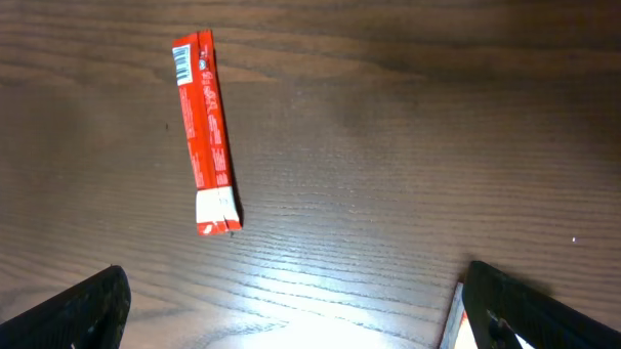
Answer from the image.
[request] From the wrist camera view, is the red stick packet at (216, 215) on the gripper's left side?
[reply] yes
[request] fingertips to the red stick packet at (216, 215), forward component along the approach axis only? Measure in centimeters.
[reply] 14.6 cm
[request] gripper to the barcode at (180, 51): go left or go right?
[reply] left
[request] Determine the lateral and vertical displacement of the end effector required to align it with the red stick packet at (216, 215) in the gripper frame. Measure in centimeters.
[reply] 5.7 cm left, 6.5 cm down
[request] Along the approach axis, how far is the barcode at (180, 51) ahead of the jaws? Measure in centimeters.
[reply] 20.3 cm
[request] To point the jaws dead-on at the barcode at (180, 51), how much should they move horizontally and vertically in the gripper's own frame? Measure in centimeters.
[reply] 8.7 cm left, 5.0 cm up
